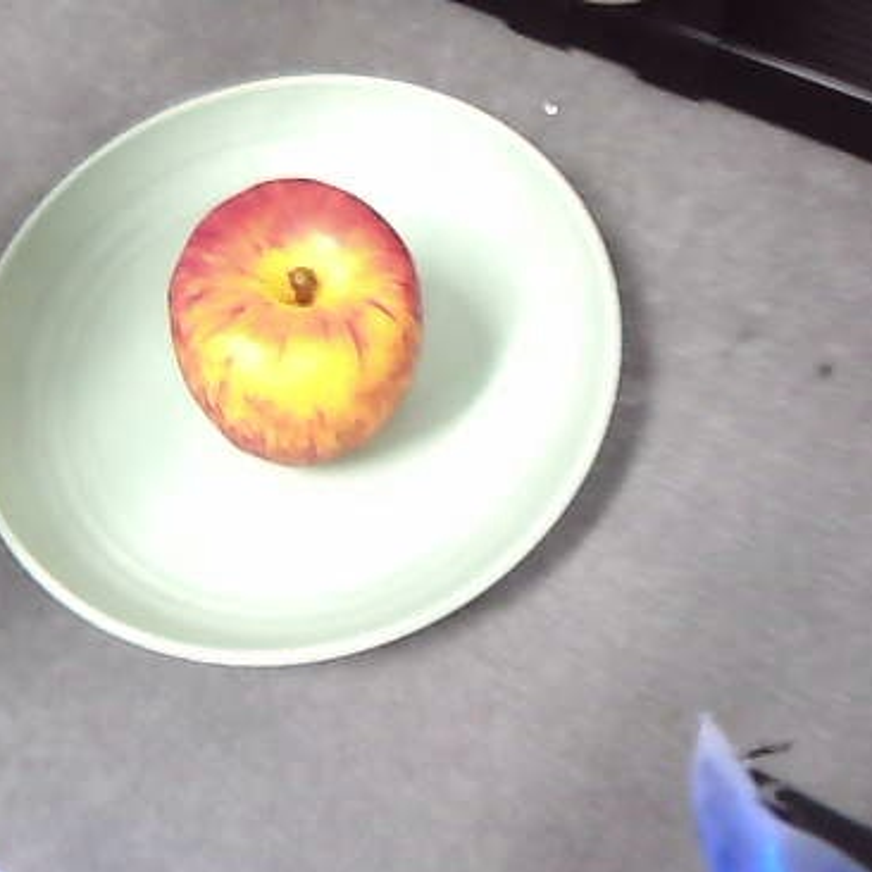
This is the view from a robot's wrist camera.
pre-approach end effector alignment for the apple: Left: 1.0 centimetres / up: 4.0 centimetres.
required lateral move for the pale green plate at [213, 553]: Left.
the pale green plate ahead of fingertips along the tool axis: 18.6 centimetres.
the apple distance along gripper axis: 17.1 centimetres.
